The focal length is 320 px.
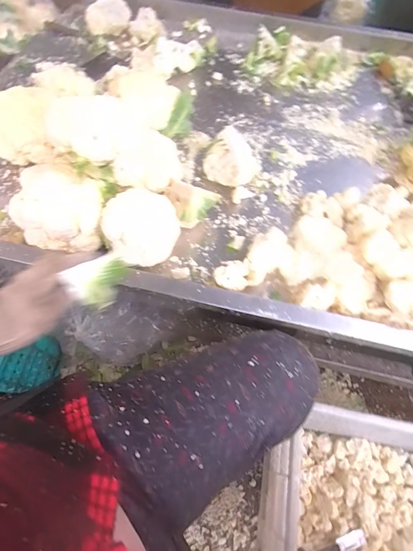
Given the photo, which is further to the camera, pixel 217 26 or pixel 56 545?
pixel 217 26

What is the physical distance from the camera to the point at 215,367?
41.1cm

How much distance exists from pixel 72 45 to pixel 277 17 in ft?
2.065

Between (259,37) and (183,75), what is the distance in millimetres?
263

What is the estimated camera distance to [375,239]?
567mm

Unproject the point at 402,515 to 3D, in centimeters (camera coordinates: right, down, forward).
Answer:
(42.1, 51.5, 69.7)

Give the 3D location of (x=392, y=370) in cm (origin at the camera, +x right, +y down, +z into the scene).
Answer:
(39.0, 19.9, 68.0)

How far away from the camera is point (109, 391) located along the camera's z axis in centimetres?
40.9

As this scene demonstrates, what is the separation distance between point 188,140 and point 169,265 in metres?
0.364

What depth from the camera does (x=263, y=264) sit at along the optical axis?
1.891 feet

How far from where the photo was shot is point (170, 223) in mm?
564

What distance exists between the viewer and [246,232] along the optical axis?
66.2 cm

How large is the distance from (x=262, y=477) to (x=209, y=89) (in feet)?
3.362

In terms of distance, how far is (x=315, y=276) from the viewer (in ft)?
1.935

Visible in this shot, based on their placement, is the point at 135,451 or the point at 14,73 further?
the point at 14,73

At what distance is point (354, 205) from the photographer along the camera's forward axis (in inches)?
25.53

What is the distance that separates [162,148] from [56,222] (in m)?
0.289

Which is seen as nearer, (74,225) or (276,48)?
(74,225)

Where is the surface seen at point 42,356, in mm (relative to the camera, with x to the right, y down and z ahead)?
(-387, 190, 765)

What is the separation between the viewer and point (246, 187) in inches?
27.98

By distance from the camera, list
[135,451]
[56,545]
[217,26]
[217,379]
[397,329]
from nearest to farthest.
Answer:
[56,545], [135,451], [217,379], [397,329], [217,26]

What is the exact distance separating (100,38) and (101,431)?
1137mm

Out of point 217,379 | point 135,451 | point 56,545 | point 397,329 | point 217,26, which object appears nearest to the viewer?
point 56,545
